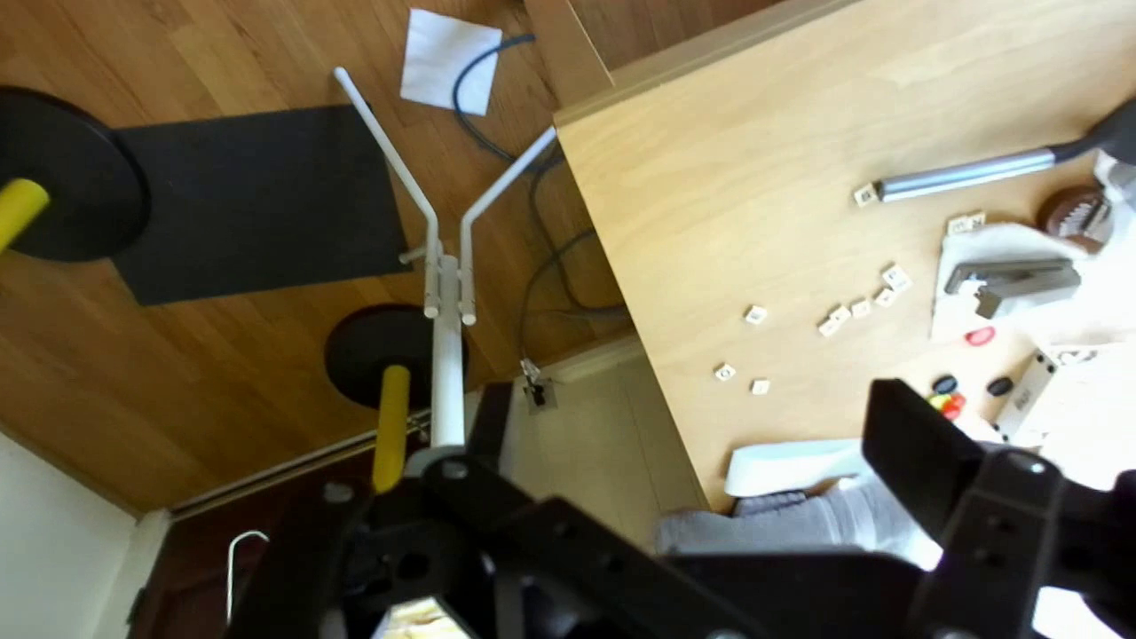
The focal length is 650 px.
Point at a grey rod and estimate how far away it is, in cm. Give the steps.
Location: (912, 185)
Edges: (877, 192), (1055, 157)
Apparent size = sqrt((1055 - 877)^2 + (192 - 157)^2) = 181 px
True size: about 16.4 cm
Distance from the camera = focal length * true size / apparent size = 650 * 16.4 / 181 = 58.9 cm
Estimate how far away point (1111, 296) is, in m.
0.789
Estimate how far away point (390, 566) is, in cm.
11.2
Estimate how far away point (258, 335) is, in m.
1.576
